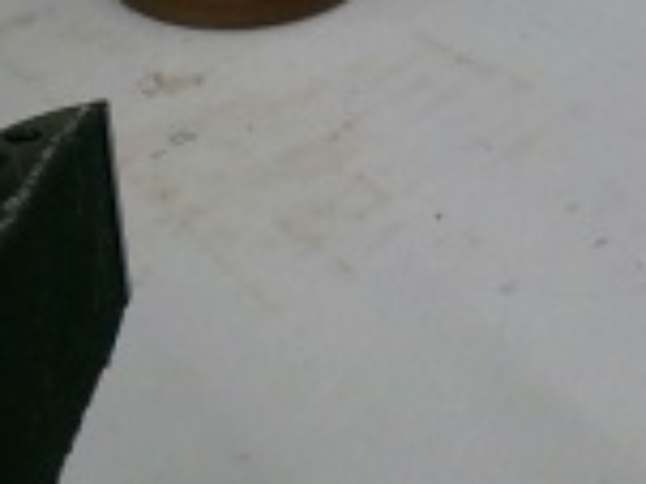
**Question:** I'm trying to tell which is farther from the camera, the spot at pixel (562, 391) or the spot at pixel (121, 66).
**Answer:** spot at pixel (121, 66)

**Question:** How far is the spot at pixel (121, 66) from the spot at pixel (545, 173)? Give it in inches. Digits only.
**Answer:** 5.7

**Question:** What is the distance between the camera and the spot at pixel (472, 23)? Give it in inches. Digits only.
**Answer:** 13.1

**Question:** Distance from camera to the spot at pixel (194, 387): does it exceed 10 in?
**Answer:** no

